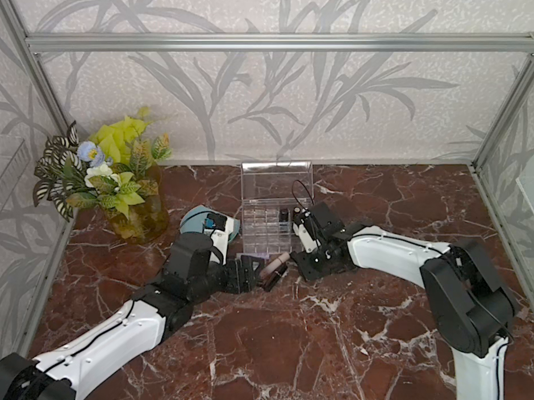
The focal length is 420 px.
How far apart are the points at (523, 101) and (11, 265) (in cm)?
130.3
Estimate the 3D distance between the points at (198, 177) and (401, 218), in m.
0.572
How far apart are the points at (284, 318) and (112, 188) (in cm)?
46.8
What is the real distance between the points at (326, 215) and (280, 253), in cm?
24.6
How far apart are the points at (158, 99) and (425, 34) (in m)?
0.679
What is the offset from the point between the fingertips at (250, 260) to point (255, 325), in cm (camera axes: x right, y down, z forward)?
0.8, 15.2, 6.2
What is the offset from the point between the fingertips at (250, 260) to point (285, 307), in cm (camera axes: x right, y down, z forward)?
7.6, 12.0, 8.8
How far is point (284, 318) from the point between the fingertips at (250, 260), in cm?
17.4
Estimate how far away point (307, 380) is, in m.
0.846
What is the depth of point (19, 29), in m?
0.919
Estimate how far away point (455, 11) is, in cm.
93.5
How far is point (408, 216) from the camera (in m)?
1.117
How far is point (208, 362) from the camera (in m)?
0.867
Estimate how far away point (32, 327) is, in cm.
94.2
